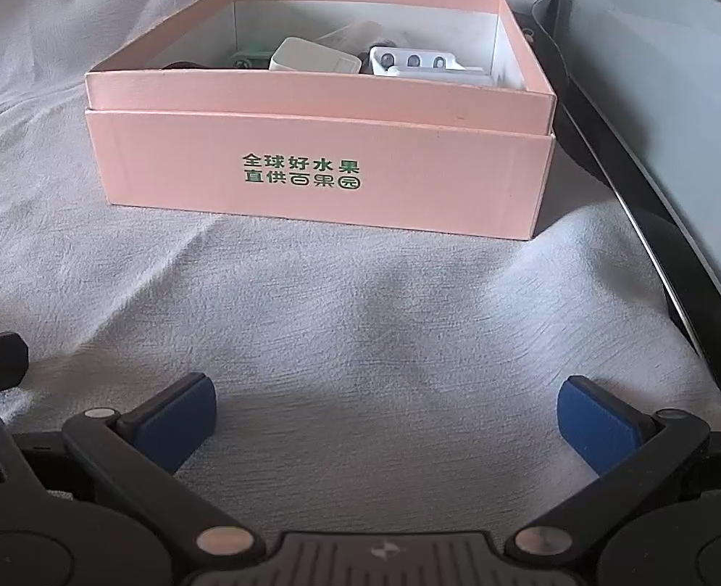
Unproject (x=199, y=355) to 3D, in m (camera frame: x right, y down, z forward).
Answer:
(-0.053, 0.021, 0.174)

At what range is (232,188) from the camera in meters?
0.226

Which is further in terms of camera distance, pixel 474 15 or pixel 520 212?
pixel 474 15

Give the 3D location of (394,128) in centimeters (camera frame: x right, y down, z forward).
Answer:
(1.3, -6.2, 19.9)

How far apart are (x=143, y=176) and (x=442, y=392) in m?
0.161

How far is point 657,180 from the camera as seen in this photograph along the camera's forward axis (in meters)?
0.207

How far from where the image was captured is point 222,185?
22.6 centimetres

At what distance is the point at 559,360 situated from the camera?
165 millimetres

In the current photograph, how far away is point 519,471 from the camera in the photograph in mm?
142

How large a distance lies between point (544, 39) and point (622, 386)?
25.1 centimetres

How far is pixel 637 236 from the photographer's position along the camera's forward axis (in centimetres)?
20.7

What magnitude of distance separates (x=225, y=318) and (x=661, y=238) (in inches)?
6.60

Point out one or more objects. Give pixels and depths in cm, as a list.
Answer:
- grey cloth [303,331]: 18.3 cm
- pink box [318,143]: 20.7 cm

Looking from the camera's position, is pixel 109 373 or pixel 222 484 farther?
pixel 109 373

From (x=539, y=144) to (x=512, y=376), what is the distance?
3.56 inches

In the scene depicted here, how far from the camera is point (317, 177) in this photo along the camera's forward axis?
217 millimetres

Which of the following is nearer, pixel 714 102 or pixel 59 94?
pixel 714 102

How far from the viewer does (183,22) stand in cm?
28.0
